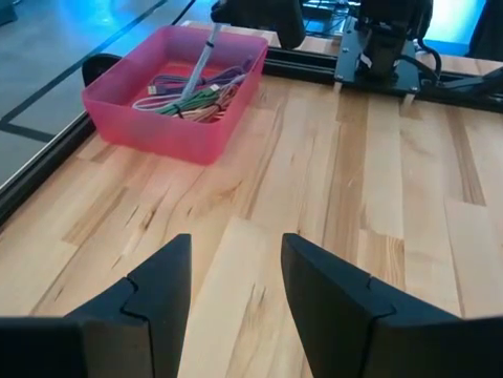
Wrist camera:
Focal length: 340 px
* **hand lateral shift for the bin near (x=175, y=130):** left by 0.05 m
* **the bin near (x=175, y=130) depth (from camera):** 0.40 m
